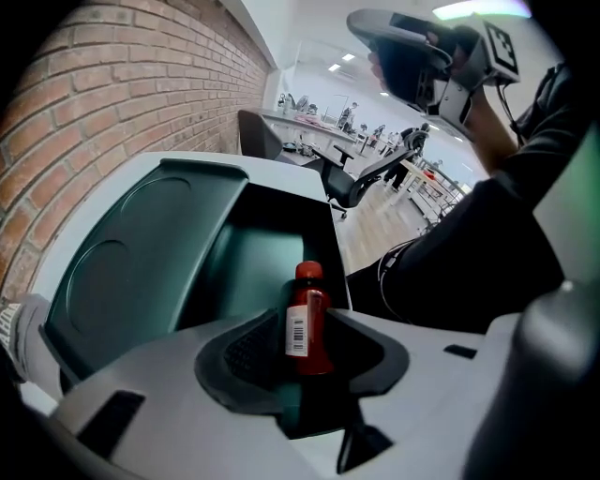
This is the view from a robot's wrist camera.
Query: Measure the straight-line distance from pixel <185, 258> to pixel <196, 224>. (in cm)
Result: 3.5 centimetres
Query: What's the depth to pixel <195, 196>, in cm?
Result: Somewhere near 13.0 centimetres.
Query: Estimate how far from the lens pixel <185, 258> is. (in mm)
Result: Its depth is about 92 millimetres.
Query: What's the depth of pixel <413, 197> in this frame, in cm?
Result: Roughly 306.1 centimetres from the viewpoint.
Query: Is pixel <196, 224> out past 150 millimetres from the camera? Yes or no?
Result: No.
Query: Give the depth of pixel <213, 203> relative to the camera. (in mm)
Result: 130 millimetres.
